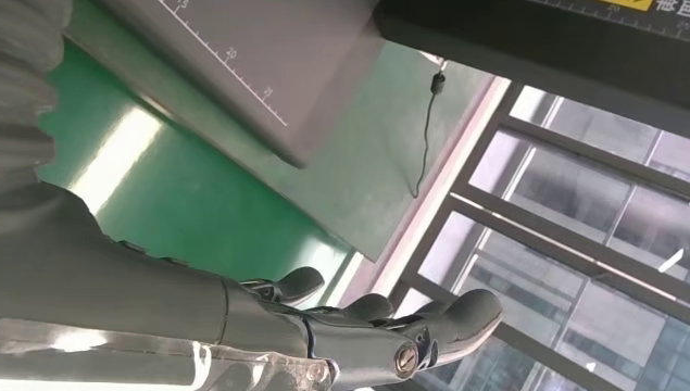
Question: What distance is point x=657, y=39 from the camera at? A rough figure will do.
Answer: 0.32 m

Question: Compute the norm of the vector from point x=475, y=8 to point x=455, y=33. A rough figure will do.
Answer: 0.03 m

Question: is the camera less than 0.2 m away from point x=455, y=33
Answer: no

Question: Depth to point x=534, y=41, please. A rough figure will do.
Answer: 0.35 m

Question: Guess how far point x=684, y=15 is from the lens. A rough figure will do.
Answer: 0.32 m

